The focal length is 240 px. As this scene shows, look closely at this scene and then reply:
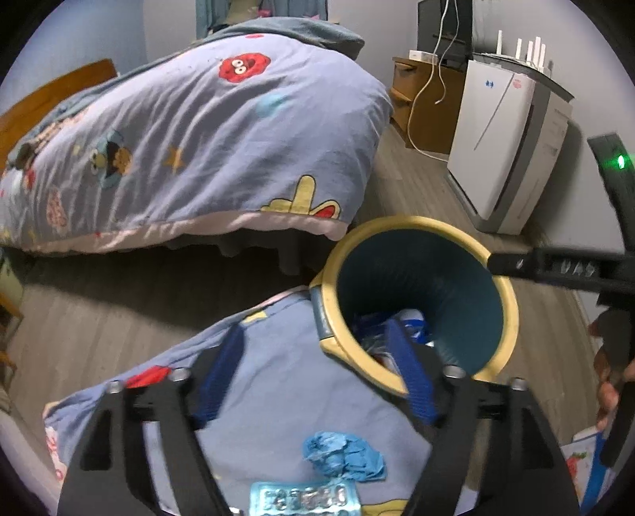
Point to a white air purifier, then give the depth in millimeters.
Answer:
(504, 147), 508 millimeters

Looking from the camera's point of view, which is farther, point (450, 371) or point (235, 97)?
point (235, 97)

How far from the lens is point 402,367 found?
0.096 m

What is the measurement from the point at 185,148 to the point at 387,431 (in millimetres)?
435

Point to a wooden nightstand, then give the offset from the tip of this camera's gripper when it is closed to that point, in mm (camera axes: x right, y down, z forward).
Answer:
(425, 107), offset (529, -795, 812)

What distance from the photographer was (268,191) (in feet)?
0.782

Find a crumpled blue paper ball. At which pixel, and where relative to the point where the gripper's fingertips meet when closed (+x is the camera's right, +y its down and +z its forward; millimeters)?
(343, 457), offset (23, 132, 29)

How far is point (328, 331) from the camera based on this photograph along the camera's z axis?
239 millimetres

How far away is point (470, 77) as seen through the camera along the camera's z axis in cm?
57.0

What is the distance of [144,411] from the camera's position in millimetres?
57

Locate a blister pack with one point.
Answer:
[304, 498]

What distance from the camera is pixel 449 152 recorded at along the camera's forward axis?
1115 millimetres

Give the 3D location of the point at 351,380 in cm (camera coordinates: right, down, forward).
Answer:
(3.4, 11.9, 22.4)

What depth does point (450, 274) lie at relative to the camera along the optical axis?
363 mm

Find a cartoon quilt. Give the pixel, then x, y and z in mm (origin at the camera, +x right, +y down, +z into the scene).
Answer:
(191, 139), at (-180, -175, 282)

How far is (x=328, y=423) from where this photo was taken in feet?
0.652

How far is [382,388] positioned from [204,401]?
186mm

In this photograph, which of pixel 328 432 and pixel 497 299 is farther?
pixel 497 299

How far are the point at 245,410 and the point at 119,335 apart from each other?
1.788 feet

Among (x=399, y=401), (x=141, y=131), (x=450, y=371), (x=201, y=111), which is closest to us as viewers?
(x=450, y=371)

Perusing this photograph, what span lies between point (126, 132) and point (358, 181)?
42.2cm

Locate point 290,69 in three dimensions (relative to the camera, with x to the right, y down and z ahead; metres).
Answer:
(-0.034, -0.242, 0.235)
